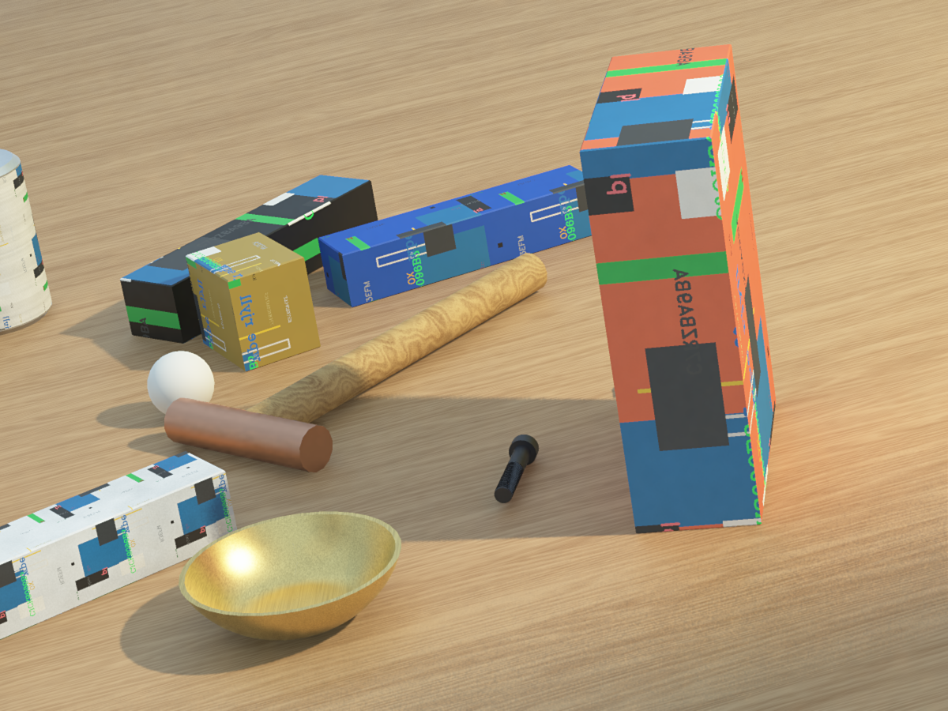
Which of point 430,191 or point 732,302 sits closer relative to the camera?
point 732,302

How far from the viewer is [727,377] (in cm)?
140.9

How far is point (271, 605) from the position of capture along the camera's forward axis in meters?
1.431

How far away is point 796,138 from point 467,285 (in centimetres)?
35.2

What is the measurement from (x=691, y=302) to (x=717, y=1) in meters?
1.009

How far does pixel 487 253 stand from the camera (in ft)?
6.067

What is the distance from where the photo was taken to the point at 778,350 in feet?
5.403

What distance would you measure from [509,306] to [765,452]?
0.320 m

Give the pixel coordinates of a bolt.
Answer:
[516, 466]

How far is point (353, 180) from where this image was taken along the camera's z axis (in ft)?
6.349

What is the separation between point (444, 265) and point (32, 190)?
0.462 meters

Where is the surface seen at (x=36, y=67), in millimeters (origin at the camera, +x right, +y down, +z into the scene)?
(-388, -255, 2509)

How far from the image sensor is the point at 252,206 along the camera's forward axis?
2.048 metres

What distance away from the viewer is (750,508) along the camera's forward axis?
143.5 centimetres

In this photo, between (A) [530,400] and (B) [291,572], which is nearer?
(B) [291,572]

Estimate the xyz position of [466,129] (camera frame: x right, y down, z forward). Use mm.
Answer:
(-6, -170, 2139)

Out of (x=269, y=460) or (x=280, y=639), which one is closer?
(x=280, y=639)

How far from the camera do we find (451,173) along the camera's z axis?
6.717 feet
